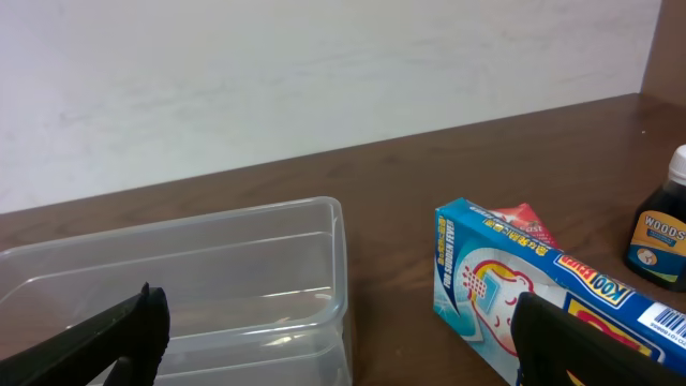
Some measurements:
| fingertips → the red packet | 292 millimetres. |
| gripper tip distance to the white cap | 278 millimetres. |
